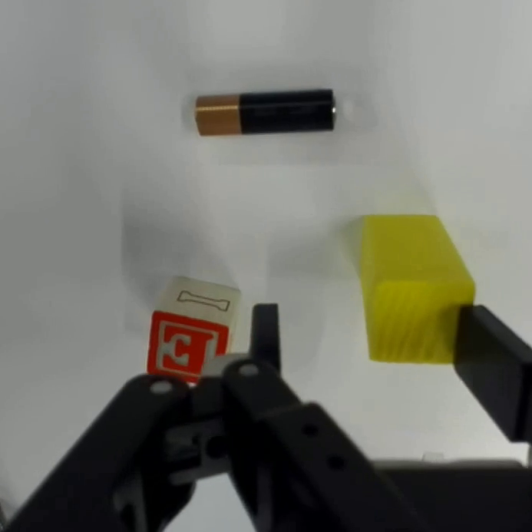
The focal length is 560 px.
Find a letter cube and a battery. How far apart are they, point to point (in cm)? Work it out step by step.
Letter cube: at (190, 318), depth: about 20.2 cm
Battery: at (275, 111), depth: about 18.5 cm
Difference in the image plane: about 7.6 cm
Depth difference = 20.2 - 18.5 = 1.7 cm
Total distance = sqrt(difference in the image plane^2 + depth difference^2) = sqrt(7.6^2 + 1.7^2) = 7.8 cm
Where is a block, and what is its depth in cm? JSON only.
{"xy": [416, 318], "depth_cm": 16.3}
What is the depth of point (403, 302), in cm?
16.2
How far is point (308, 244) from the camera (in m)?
0.218
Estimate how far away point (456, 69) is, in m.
0.186
